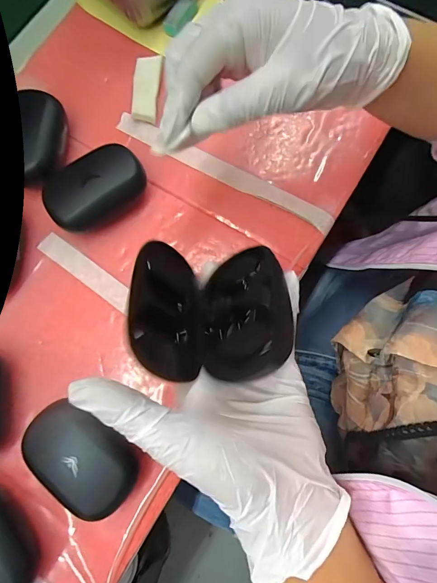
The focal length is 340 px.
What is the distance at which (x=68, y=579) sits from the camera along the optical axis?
0.838 feet

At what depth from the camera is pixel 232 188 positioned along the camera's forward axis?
31.2 centimetres

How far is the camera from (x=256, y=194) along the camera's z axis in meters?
0.310

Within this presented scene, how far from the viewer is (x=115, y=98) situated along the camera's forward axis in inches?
13.09

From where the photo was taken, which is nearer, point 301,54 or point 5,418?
point 301,54

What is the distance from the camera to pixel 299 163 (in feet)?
1.041

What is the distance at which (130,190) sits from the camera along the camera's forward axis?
28.6 cm

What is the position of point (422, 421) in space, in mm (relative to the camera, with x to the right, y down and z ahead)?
(97, 62, 164)

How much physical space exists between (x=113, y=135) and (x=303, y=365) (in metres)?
0.288

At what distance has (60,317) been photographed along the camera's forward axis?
0.957ft

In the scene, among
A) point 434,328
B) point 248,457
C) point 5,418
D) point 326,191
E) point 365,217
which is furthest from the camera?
point 365,217

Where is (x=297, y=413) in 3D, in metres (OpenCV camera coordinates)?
(0.044, 0.067, 0.190)

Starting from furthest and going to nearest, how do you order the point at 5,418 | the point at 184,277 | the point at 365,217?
the point at 365,217 > the point at 5,418 > the point at 184,277

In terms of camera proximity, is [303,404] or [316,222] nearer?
[303,404]

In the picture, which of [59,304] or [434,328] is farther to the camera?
[59,304]

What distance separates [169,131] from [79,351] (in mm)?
189

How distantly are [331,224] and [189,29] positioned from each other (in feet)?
0.611

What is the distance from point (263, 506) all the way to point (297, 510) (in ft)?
0.062

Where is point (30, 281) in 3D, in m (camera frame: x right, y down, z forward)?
(-0.163, -0.009, 0.298)

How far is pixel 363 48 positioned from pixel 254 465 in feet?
0.743

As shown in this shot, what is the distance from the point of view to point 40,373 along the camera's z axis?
0.928 ft

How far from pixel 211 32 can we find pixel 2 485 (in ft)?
1.097

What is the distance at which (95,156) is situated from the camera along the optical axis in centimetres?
28.6
